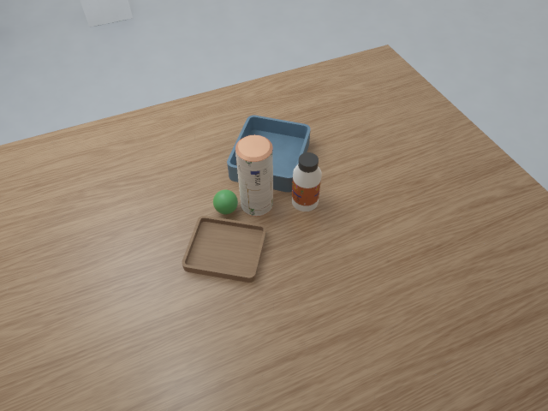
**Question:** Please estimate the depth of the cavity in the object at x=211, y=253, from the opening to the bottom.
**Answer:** 1.0 cm

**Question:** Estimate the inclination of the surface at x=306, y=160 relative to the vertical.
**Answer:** 89 degrees

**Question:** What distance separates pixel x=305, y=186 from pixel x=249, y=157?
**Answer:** 10.8 cm

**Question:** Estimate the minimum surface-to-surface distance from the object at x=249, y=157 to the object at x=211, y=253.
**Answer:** 2.1 cm

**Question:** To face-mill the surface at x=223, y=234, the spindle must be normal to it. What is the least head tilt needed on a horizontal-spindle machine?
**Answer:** 90 degrees

